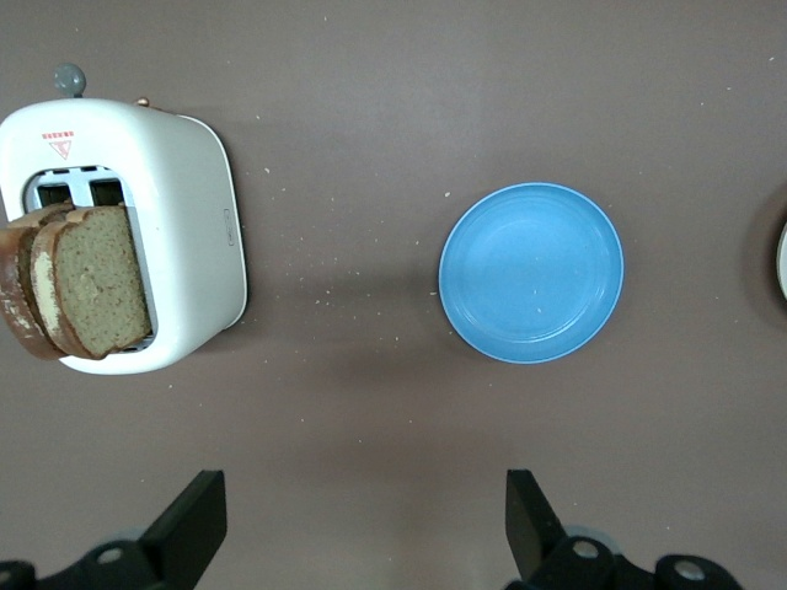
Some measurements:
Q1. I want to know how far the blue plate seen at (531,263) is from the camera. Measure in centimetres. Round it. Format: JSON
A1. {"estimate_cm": 53}

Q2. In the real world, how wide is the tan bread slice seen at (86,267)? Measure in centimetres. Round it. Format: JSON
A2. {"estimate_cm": 8}

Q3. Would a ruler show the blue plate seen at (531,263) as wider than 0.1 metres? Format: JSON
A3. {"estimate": true}

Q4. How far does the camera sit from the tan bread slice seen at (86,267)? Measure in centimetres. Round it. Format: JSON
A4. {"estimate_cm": 33}

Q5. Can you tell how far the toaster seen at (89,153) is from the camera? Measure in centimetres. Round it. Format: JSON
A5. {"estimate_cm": 36}

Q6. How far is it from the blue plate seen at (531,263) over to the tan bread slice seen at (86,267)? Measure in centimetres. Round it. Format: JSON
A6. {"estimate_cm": 42}

